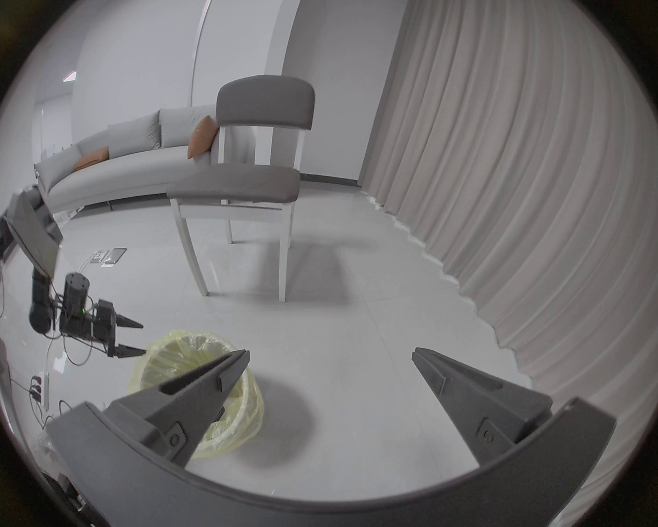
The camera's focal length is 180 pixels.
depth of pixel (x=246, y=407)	23.5 cm
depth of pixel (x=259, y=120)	54.5 cm
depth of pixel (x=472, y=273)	89.7 cm
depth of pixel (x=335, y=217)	140.3 cm
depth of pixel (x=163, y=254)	74.2 cm
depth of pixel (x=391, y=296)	84.3 cm
